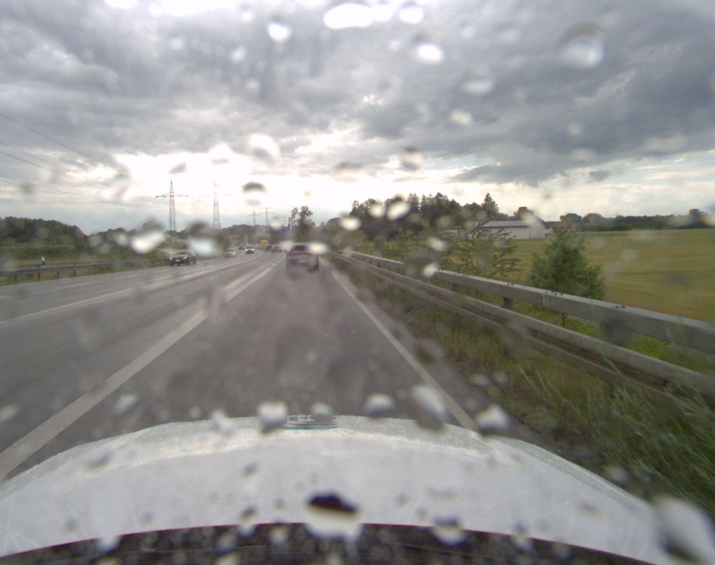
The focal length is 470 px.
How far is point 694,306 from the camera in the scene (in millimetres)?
34036

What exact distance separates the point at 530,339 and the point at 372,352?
7.04ft

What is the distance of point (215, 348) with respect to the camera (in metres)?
6.58

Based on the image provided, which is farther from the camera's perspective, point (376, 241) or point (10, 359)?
point (376, 241)

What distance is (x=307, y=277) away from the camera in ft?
65.2

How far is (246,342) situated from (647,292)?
4056 cm

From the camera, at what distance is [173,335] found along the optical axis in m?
7.46

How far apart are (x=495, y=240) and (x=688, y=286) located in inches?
823

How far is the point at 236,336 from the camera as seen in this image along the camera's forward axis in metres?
7.46

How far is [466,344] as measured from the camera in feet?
22.0

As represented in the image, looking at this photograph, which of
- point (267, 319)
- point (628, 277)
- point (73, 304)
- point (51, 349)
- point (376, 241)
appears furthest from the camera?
point (376, 241)

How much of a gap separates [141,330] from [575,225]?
19838 mm

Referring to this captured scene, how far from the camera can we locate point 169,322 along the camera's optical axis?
8831mm

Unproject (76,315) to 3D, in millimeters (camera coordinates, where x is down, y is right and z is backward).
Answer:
(730, -6135, -9552)

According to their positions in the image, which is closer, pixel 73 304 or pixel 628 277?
pixel 73 304

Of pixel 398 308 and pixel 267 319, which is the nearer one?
pixel 267 319

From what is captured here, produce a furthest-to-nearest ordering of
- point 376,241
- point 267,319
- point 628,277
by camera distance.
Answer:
point 376,241
point 628,277
point 267,319

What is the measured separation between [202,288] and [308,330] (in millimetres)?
8998

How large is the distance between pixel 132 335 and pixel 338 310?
4300mm

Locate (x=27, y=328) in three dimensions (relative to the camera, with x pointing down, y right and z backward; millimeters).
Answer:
(875, -6232, -8148)

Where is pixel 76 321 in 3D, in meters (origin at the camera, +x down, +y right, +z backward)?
(0.80, -5.78, -9.01)

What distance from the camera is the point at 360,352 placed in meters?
6.40

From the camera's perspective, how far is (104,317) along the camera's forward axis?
9347mm
